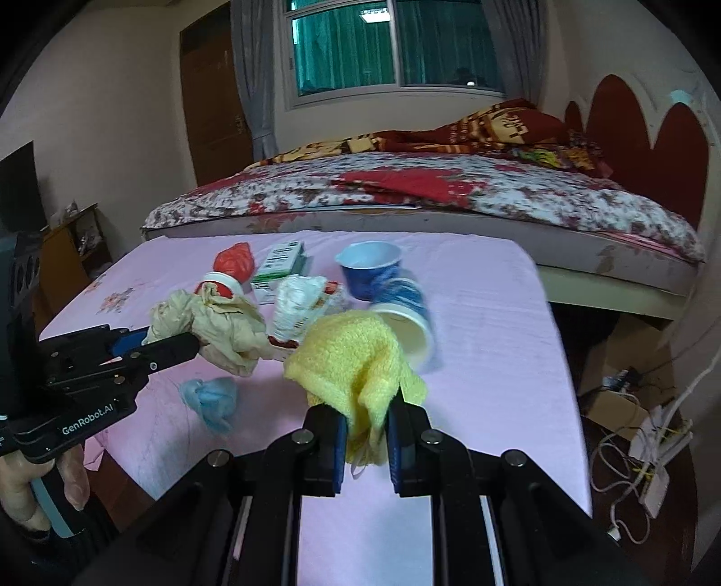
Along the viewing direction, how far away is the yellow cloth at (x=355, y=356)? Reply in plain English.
The z-distance from the camera to the yellow cloth at (x=355, y=356) is 11.1 centimetres.

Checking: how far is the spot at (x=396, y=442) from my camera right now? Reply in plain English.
The scene depth at the spot at (x=396, y=442) is 7.8 centimetres.

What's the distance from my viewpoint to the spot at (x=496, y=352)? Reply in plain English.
The spot at (x=496, y=352) has a depth from the camera of 25.5 centimetres.

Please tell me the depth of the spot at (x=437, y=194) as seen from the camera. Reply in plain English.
The spot at (x=437, y=194) appears at a camera distance of 52.1 centimetres.

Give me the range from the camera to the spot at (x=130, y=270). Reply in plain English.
The camera is separated from the spot at (x=130, y=270) by 56.2 centimetres.

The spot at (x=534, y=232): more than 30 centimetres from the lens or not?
yes

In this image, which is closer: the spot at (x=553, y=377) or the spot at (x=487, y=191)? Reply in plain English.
Of the spot at (x=553, y=377) and the spot at (x=487, y=191), nearest the camera position is the spot at (x=553, y=377).

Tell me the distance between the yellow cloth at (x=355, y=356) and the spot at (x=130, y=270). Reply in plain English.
The straight-line distance between the yellow cloth at (x=355, y=356) and the spot at (x=130, y=270) is 79.8 centimetres.

